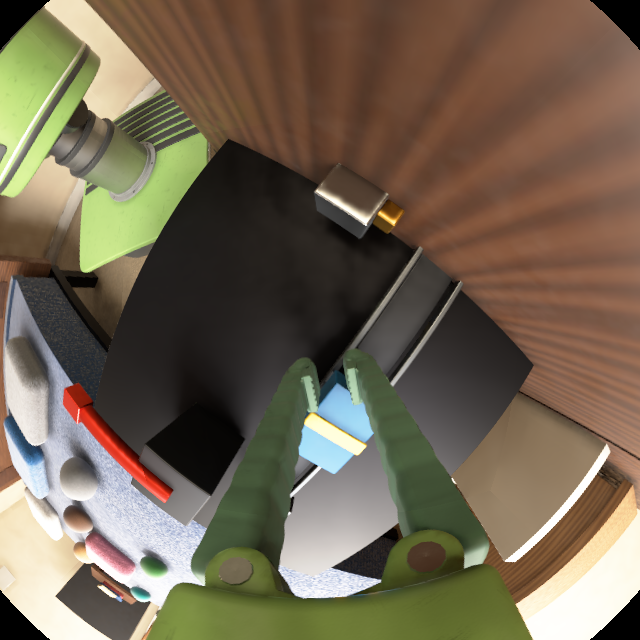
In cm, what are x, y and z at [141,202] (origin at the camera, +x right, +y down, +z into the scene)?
(-48.0, -31.6, 50.8)

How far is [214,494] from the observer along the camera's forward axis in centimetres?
32.2

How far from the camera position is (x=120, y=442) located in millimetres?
191

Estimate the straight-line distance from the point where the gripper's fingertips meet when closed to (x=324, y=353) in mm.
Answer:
67

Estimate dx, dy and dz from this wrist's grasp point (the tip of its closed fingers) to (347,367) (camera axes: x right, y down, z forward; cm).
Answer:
(1.1, -1.5, -3.4)

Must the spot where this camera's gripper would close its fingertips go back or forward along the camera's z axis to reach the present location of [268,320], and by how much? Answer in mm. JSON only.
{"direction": "forward", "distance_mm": 65}

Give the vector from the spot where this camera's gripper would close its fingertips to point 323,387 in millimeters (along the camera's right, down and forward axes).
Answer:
(-7, 21, 38)

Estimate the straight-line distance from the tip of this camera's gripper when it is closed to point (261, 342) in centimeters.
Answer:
10.8

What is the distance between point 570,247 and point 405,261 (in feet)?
0.652

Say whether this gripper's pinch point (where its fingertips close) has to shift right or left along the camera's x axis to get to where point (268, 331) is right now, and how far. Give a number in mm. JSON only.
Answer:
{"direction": "left", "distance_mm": 71}

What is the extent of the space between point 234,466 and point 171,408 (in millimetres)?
126

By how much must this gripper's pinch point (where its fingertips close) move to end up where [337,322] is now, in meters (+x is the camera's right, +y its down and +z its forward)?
(0.010, -0.049, 0.062)

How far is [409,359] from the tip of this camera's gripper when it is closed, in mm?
98

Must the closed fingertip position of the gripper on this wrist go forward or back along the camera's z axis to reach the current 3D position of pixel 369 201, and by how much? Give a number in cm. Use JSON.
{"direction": "back", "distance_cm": 2.8}

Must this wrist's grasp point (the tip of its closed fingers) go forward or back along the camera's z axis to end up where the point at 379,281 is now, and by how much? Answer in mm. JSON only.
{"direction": "forward", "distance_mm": 56}

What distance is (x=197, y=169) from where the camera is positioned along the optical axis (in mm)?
496

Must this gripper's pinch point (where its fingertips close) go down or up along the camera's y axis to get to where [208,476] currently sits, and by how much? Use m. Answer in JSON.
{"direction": "down", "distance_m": 0.111}

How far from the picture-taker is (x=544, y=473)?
31.5 cm

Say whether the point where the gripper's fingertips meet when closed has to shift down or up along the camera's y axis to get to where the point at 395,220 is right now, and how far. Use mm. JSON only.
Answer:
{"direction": "up", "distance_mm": 141}

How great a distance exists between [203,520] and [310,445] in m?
0.338
